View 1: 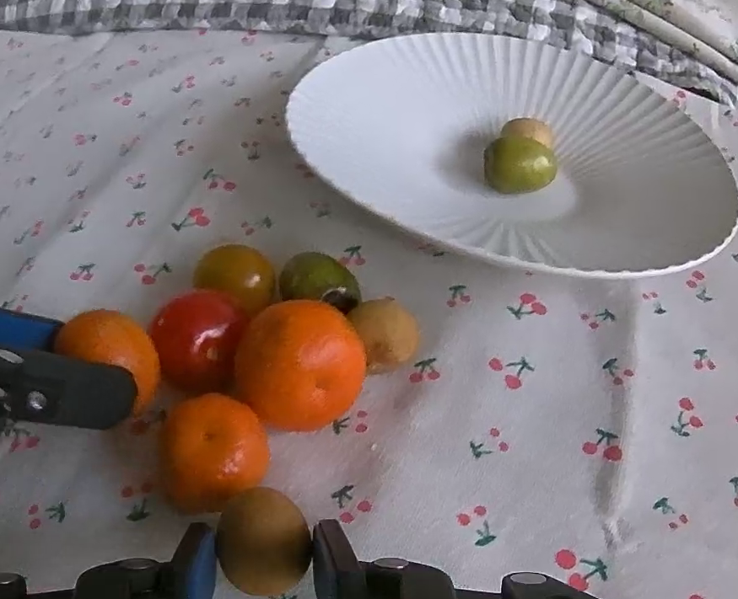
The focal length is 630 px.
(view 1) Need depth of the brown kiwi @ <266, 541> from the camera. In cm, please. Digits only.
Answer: 12.7
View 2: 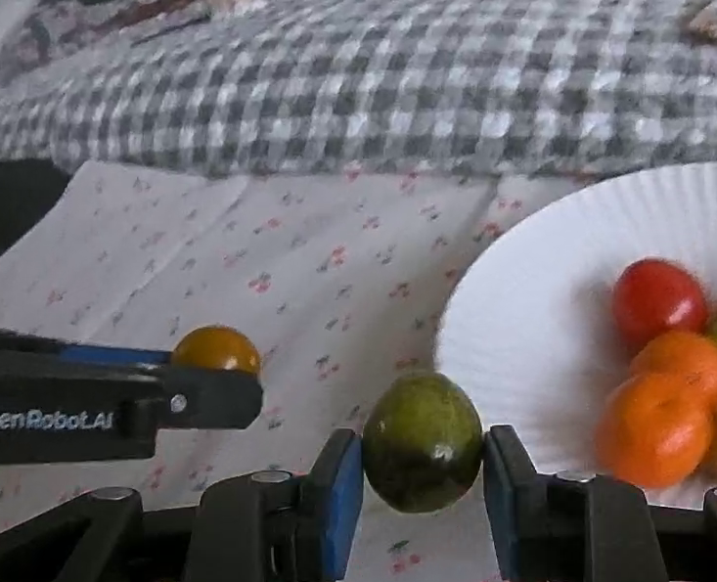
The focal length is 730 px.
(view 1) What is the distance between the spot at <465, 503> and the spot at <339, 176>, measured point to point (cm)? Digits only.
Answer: 13.3
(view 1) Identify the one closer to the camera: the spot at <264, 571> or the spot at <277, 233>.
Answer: spot at <264, 571>
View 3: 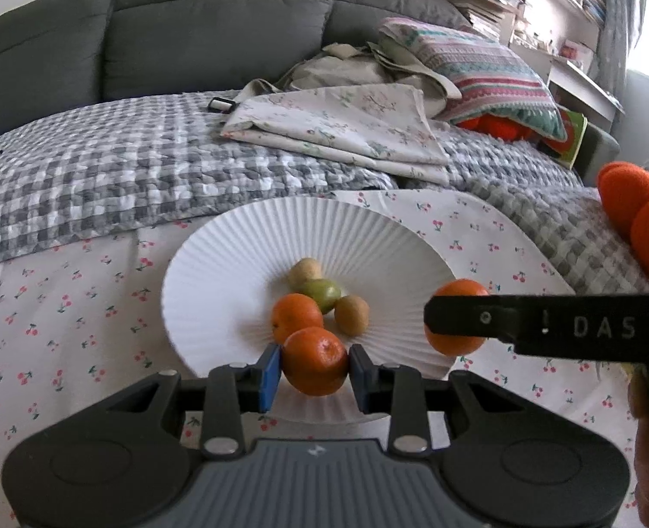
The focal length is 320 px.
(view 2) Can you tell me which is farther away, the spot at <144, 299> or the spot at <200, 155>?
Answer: spot at <200, 155>
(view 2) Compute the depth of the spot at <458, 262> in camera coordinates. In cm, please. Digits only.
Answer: 35.6
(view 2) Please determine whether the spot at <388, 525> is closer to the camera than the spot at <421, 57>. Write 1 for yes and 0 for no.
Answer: 1
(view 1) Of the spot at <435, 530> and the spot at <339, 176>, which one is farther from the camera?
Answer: spot at <339, 176>
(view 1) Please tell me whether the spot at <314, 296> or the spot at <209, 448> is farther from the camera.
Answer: spot at <314, 296>
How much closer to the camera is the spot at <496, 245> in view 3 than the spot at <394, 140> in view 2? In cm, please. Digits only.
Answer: 13.1
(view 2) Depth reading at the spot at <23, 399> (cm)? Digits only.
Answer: 14.3
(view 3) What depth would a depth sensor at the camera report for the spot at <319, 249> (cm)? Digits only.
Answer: 27.9
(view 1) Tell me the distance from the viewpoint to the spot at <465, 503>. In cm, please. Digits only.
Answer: 18.3
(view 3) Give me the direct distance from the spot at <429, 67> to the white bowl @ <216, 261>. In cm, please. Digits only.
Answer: 56.2
